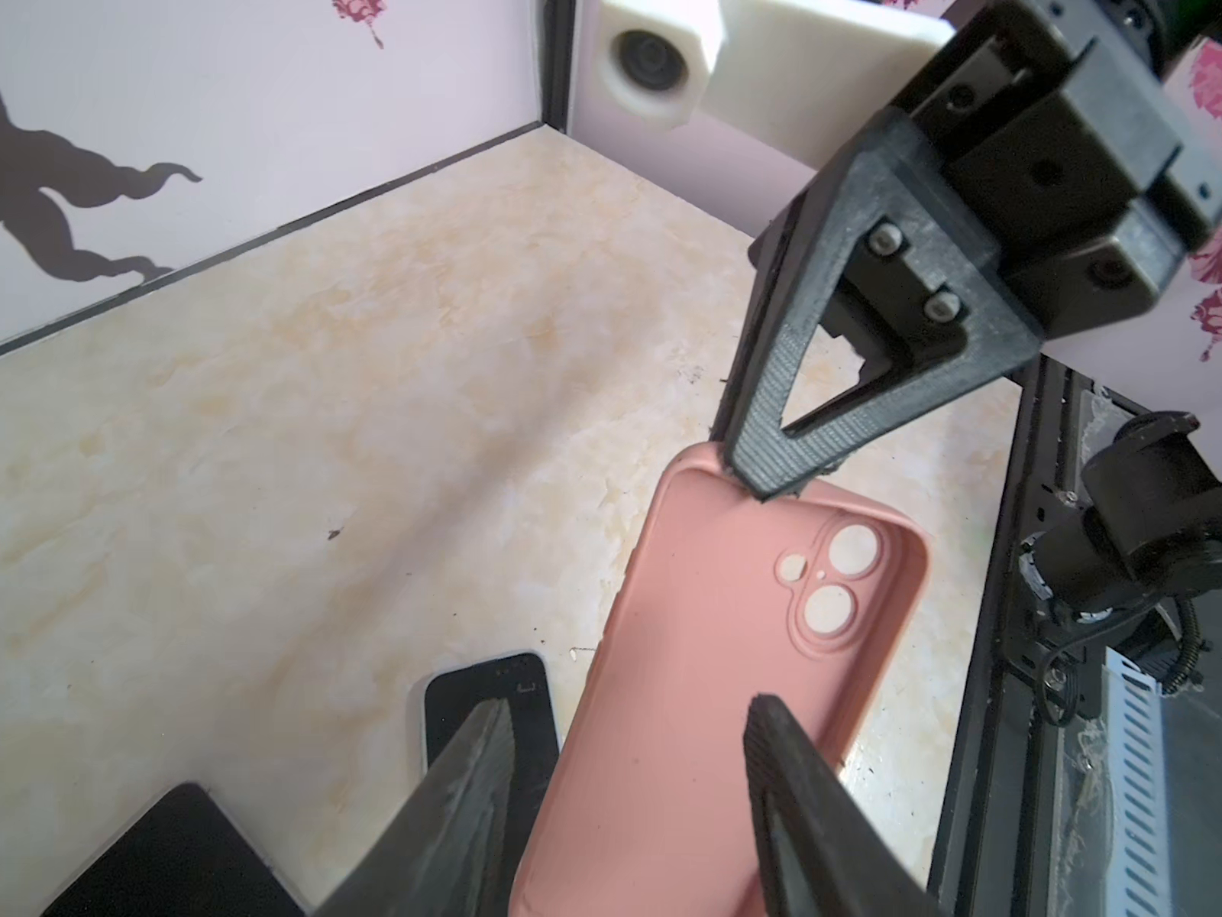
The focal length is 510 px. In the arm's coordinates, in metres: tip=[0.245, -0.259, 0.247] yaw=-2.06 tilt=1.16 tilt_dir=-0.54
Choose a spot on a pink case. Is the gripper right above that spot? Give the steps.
Pink case: at (644, 829)
Spot straight below the gripper: (590, 786)
Error right in the image: about 0.017 m
Error up in the image: about -0.008 m
Image right, in the arm's axes = (cos(yaw), sin(yaw)) = (cos(-2.06), sin(-2.06)) = (-0.470, -0.883)
Image up, in the arm's axes = (-sin(yaw), cos(yaw)) = (0.883, -0.470)
Move = error right * image right + error up * image up = 0.017 * (-0.470, -0.883) + (-0.008) * (0.883, -0.470) = (-0.015, -0.011) m
Goal = tip + move = (0.245, -0.259) + (-0.015, -0.011) = (0.230, -0.270) m
Length of the move = sqrt((-0.015)^2 + (-0.011)^2) = 0.019 m
Lined up (within 0.02 m)? 0.019 < 0.02, so yes
